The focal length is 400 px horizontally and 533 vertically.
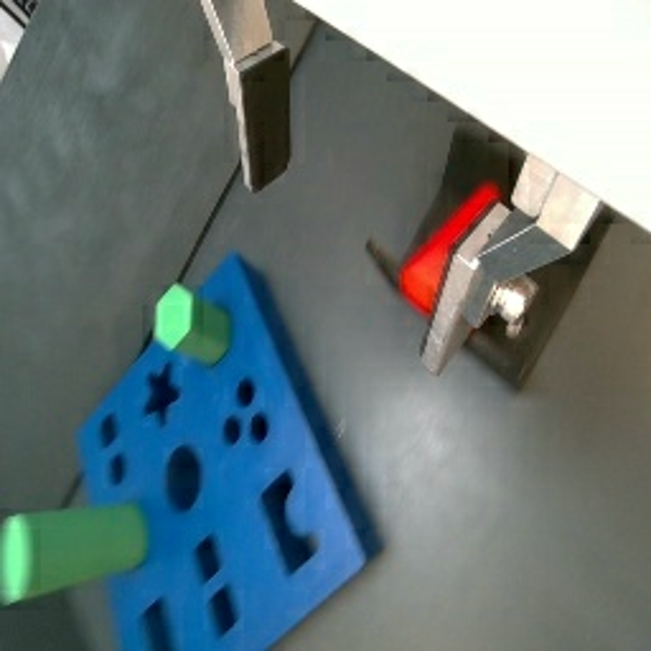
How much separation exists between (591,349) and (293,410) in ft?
0.719

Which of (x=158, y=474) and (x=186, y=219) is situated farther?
(x=186, y=219)

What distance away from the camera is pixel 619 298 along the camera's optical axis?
279 millimetres

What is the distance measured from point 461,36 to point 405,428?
27.8 cm

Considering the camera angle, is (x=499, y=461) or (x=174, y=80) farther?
(x=174, y=80)

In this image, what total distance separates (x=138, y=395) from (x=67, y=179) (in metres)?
0.181

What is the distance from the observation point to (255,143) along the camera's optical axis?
0.522 feet

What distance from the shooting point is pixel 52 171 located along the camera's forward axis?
39.4cm

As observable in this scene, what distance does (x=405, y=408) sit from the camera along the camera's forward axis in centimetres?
32.7

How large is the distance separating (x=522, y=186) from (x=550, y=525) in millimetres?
242

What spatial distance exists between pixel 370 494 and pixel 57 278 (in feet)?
1.174

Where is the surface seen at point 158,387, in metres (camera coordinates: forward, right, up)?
(0.383, -0.153, -0.043)

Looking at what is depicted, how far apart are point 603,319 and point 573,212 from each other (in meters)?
0.242

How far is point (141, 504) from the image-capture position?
0.360 m

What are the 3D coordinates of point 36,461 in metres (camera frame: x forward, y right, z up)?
(0.445, -0.318, -0.113)

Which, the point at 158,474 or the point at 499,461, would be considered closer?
the point at 499,461

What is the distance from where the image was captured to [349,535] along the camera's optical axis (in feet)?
0.915

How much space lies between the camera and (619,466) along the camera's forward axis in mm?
263

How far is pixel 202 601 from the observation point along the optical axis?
1.044 feet

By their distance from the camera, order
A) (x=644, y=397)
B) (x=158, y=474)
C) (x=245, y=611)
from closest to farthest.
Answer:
(x=644, y=397)
(x=245, y=611)
(x=158, y=474)

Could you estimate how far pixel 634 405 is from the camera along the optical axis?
0.265 metres

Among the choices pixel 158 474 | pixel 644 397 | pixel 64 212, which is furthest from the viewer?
pixel 64 212

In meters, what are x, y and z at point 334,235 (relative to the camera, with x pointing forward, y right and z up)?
(0.383, 0.016, 0.067)
